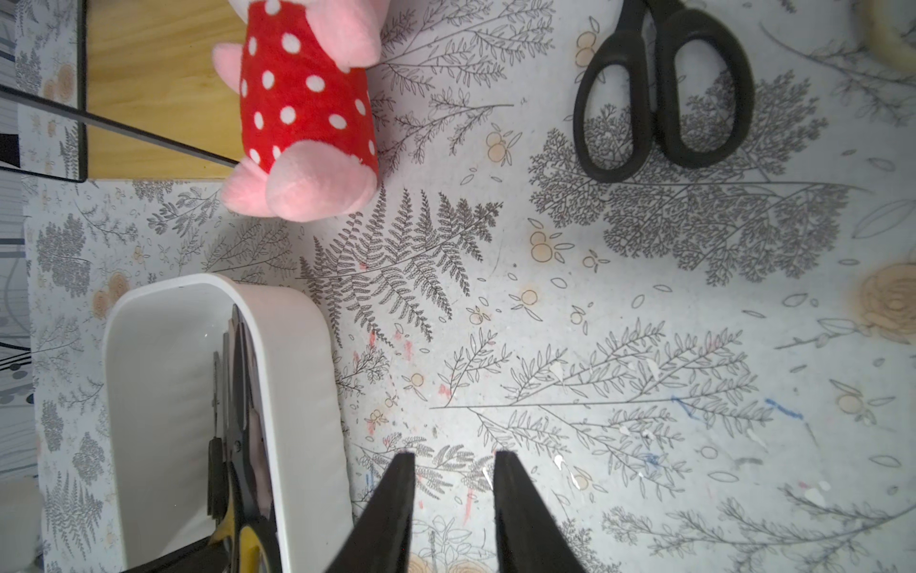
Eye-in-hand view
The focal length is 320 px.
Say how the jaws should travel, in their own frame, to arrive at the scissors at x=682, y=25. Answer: right by 10.2 cm, up by 12.2 cm, forward by 11.7 cm
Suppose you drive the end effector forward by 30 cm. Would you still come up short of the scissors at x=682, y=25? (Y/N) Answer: N
